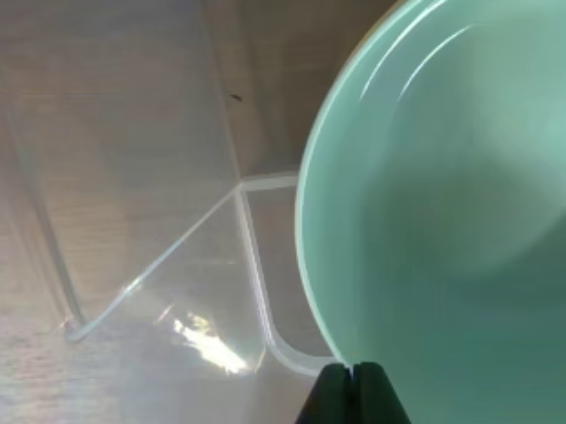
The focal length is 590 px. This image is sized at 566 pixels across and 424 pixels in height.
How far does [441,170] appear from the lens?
166mm

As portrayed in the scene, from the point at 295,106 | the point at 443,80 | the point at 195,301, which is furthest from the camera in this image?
the point at 195,301

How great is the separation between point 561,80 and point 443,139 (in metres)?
0.04

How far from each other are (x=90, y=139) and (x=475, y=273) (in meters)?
0.13

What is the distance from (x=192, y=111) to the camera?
0.627ft

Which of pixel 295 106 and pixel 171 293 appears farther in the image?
pixel 171 293

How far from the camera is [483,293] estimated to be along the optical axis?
6.77 inches

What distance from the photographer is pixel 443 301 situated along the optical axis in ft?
0.56

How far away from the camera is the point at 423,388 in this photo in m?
0.15

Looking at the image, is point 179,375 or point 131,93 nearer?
point 131,93

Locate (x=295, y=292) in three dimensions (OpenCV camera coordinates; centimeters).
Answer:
(0.5, 2.8, 21.1)

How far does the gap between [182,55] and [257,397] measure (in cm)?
12.9

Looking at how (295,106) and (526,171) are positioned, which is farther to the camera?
(295,106)

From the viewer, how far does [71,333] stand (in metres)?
0.23

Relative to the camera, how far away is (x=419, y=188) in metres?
0.17

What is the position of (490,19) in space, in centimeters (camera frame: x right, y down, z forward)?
(5.4, -5.1, 14.7)

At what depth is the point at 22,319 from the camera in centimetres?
23.2

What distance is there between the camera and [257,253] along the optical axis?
207 mm

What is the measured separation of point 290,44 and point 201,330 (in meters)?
0.11

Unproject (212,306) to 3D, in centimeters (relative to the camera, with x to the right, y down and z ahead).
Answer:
(-2.5, 3.4, 21.8)

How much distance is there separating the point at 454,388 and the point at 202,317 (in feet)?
0.33

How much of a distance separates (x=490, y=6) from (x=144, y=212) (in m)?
0.13

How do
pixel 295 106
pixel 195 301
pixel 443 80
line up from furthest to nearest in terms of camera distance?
pixel 195 301, pixel 295 106, pixel 443 80
